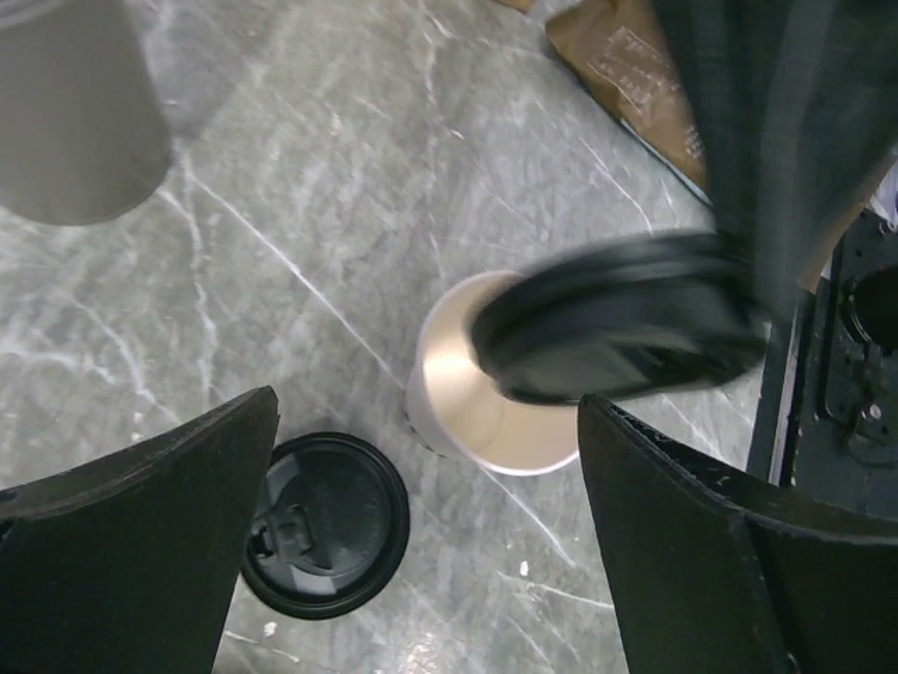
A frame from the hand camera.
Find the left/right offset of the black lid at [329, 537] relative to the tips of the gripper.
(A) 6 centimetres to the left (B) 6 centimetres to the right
(A) 6 centimetres to the left
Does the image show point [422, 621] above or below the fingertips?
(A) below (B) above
(A) below
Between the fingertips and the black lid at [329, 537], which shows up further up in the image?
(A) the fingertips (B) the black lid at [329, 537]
(A) the fingertips
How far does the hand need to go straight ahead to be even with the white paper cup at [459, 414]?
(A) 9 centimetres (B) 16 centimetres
(A) 9 centimetres
